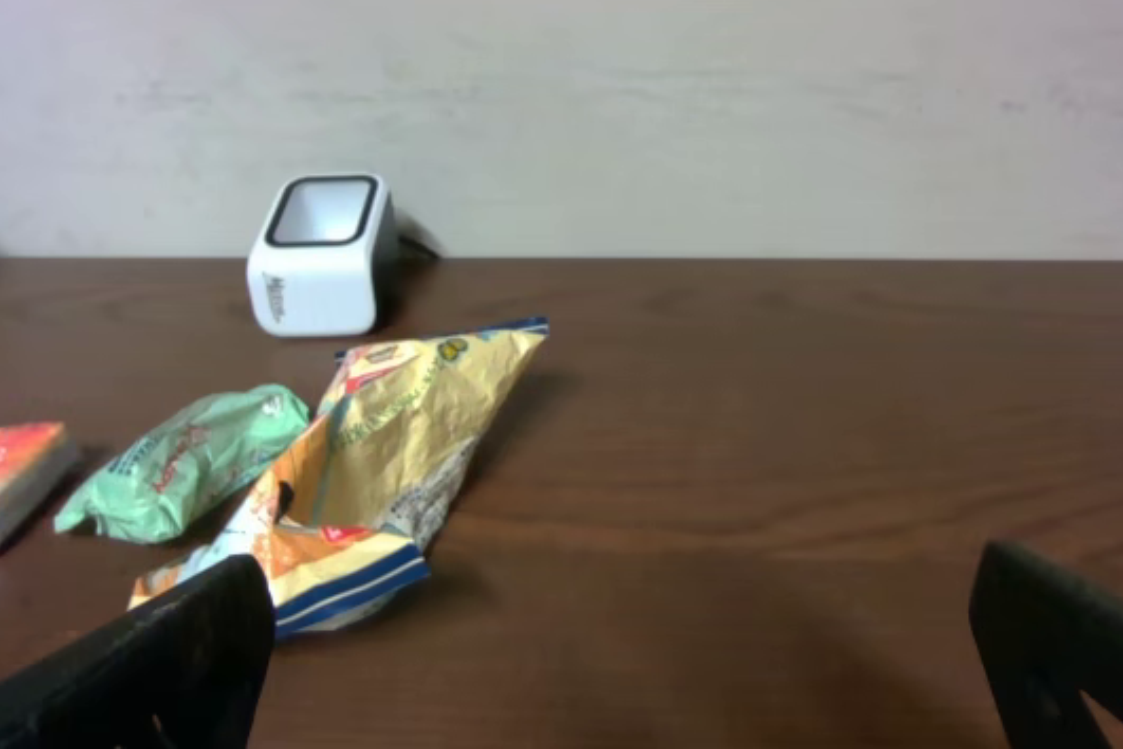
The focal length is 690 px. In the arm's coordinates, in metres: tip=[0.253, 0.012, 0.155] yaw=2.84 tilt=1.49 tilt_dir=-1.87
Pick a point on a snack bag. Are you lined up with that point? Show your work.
Snack bag: pixel (371, 496)
Spot straight below the gripper: below the picture
Error right in the picture: about -0.119 m
Error up in the picture: about 0.187 m
Picture right, in the arm's axes = (cos(yaw), sin(yaw)) = (cos(2.84), sin(2.84)) = (-0.955, 0.297)
Picture up, in the arm's axes = (-sin(yaw), cos(yaw)) = (-0.297, -0.955)
Move = error right * picture right + error up * picture up = -0.119 * (-0.955, 0.297) + 0.187 * (-0.297, -0.955) = (0.058, -0.214) m
New position = tip + move = (0.253, 0.012) + (0.058, -0.214) = (0.311, -0.202) m
Length of the move = sqrt(0.058^2 + (-0.214)^2) = 0.222 m
Lined up (within 0.02 m)? 0.222 >= 0.02, so no
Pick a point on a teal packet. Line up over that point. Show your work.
Teal packet: pixel (191, 462)
Spot straight below the gripper: below the picture
Error right in the picture: about -0.207 m
Error up in the picture: about 0.197 m
Picture right, in the arm's axes = (cos(yaw), sin(yaw)) = (cos(2.84), sin(2.84)) = (-0.955, 0.297)
Picture up, in the arm's axes = (-sin(yaw), cos(yaw)) = (-0.297, -0.955)
Move = error right * picture right + error up * picture up = -0.207 * (-0.955, 0.297) + 0.197 * (-0.297, -0.955) = (0.139, -0.250) m
New position = tip + move = (0.253, 0.012) + (0.139, -0.250) = (0.392, -0.238) m
Length of the move = sqrt(0.139^2 + (-0.250)^2) = 0.286 m
Lined up before moving (within 0.02 m)? 0.286 >= 0.02, so no
